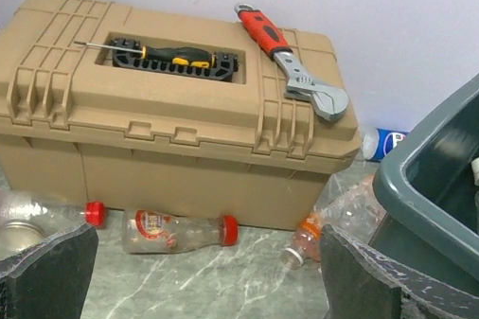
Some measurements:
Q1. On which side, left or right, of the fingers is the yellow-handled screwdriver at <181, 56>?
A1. Left.

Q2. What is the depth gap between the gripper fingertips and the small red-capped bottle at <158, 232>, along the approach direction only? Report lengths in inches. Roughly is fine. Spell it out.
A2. Seven inches.

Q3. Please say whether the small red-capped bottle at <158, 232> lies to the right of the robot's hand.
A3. No.

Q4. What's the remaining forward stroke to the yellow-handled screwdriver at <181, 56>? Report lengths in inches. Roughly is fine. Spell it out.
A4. Thirteen inches.

